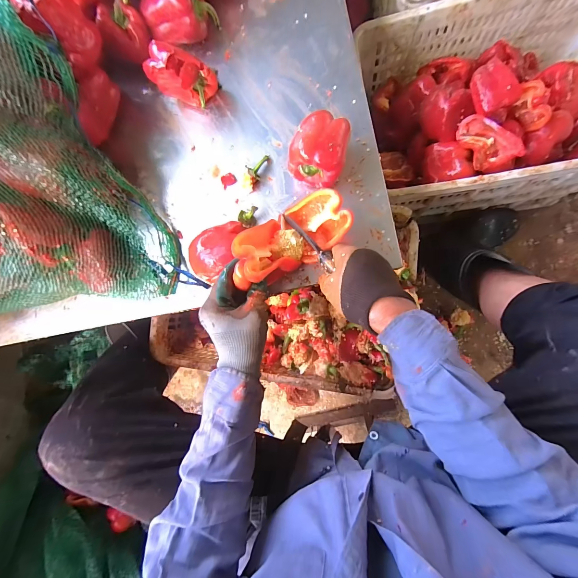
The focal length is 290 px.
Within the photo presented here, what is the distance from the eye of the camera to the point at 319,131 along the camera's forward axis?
38.8cm

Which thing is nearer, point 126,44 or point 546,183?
point 126,44

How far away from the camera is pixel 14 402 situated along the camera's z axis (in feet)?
2.863

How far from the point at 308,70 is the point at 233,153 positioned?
0.180 meters

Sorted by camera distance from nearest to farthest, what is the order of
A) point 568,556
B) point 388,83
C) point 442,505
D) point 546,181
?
point 568,556 < point 442,505 < point 546,181 < point 388,83

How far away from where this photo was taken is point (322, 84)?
0.462 meters

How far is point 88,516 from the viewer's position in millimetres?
816

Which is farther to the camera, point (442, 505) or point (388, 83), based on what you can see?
point (388, 83)

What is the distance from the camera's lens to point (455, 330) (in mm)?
739

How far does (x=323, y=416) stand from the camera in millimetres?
796

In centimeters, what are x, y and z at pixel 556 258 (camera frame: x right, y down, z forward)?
(68.6, -7.7, 73.1)

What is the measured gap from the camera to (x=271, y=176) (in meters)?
0.475

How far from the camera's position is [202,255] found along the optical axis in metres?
0.443

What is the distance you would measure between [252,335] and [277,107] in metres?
0.379

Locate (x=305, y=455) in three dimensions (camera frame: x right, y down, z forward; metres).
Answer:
(0.026, 0.258, 0.442)

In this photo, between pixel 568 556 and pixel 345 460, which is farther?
pixel 345 460

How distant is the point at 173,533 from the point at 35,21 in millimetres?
678

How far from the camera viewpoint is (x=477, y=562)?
0.738ft

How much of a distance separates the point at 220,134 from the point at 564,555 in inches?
25.30

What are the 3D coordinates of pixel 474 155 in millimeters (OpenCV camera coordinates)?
(347, -250, 532)

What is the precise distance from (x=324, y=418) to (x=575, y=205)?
856 millimetres

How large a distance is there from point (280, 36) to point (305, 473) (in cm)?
70.1

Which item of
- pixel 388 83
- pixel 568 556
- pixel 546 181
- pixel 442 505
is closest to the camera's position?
pixel 568 556
